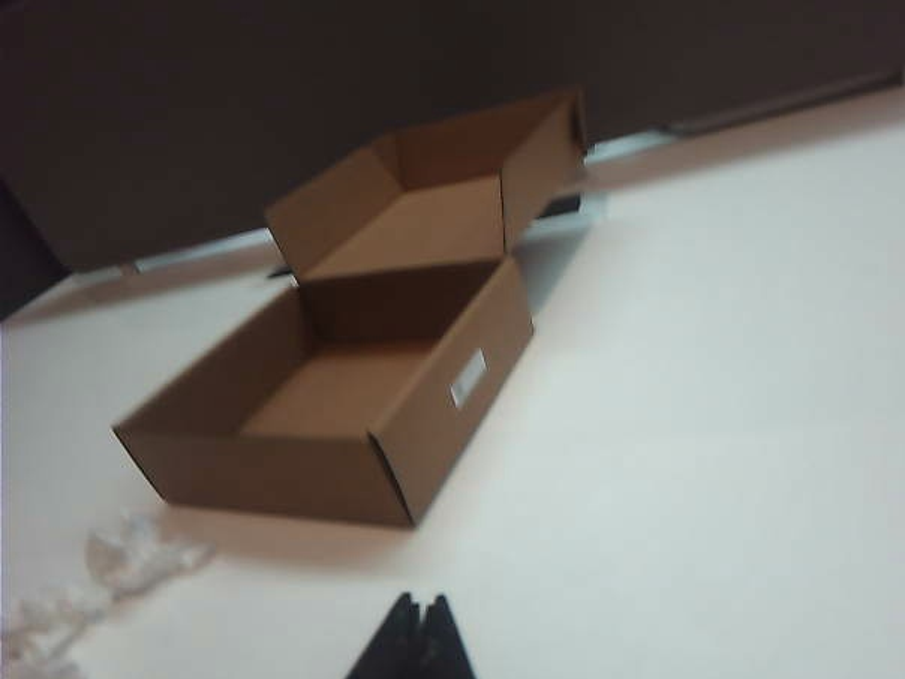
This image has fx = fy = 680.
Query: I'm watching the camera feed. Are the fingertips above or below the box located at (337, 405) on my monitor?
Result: The fingertips appear below the box located at (337, 405) in the image.
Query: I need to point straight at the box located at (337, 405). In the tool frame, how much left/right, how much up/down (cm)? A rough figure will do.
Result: The gripper should go 10 cm left and 20 cm down.
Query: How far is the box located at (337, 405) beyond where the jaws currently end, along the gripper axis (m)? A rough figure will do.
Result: 0.33 m or so.
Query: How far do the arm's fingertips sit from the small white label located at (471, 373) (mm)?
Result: It measures 309 mm.
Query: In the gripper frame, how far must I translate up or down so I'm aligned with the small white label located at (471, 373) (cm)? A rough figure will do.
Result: Move 14 cm down.
